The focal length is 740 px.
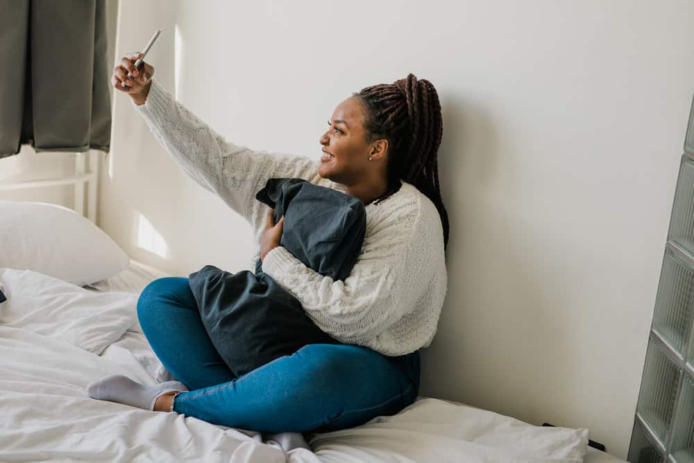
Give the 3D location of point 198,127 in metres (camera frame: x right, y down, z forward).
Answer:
(-0.35, -0.24, 1.72)

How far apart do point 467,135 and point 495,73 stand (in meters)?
0.15

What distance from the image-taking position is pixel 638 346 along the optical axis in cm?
147

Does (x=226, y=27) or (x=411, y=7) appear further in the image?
(x=226, y=27)

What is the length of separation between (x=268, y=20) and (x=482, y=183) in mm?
816

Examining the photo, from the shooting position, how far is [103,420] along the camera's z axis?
1371 millimetres

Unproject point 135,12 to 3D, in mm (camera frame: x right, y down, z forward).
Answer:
(-709, -734, 2477)

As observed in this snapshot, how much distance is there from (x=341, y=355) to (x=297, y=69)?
2.94 feet

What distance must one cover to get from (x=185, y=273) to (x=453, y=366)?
1.04 metres

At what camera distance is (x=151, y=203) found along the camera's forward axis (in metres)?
2.52

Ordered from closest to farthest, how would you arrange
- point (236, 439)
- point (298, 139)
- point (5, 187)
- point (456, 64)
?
point (236, 439) < point (456, 64) < point (298, 139) < point (5, 187)

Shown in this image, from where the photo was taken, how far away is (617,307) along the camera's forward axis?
1484 mm

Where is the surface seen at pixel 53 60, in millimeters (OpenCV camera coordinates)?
(-906, -529, 2275)

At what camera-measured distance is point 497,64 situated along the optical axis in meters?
1.61

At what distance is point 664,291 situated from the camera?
1.40 metres

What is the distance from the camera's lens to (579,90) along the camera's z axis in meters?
1.49

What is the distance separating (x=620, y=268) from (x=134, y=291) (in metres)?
1.42

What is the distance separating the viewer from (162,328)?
1597 mm

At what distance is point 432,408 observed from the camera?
1.56 meters

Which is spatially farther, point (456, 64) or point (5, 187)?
point (5, 187)

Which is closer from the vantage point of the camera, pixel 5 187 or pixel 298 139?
pixel 298 139

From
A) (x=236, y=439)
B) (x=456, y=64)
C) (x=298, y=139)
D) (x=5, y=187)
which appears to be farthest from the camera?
(x=5, y=187)

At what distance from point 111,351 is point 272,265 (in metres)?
0.48
